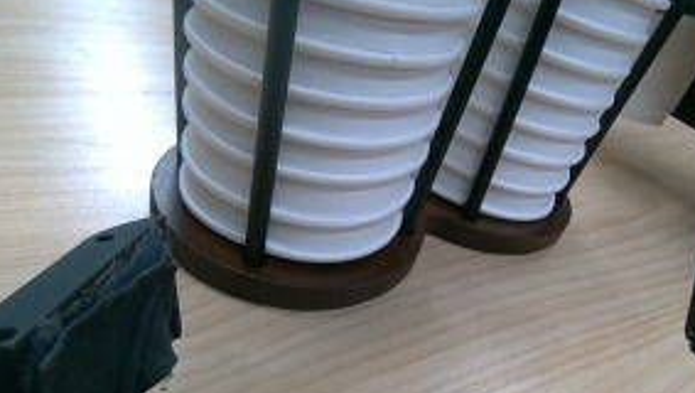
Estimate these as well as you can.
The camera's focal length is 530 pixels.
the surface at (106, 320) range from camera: 0.072 meters
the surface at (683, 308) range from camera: 0.233 meters
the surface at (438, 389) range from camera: 0.162 meters
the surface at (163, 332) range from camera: 0.086 meters
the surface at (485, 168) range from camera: 0.217 meters
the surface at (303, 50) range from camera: 0.136 meters
